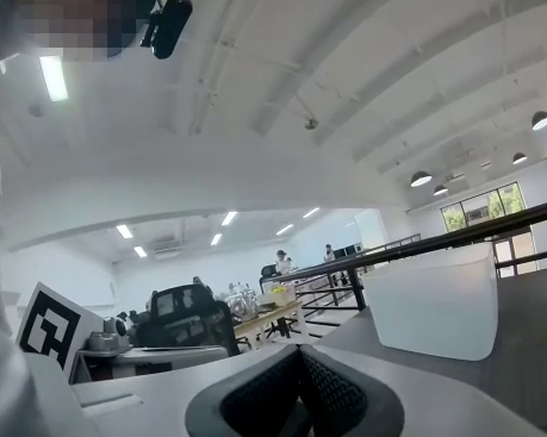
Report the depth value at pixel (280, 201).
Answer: Approx. 324 centimeters
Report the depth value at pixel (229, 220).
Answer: Approx. 532 centimeters
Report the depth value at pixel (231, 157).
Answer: Approx. 304 centimeters
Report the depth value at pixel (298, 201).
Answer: Approx. 347 centimeters
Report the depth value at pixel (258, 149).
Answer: Approx. 339 centimeters
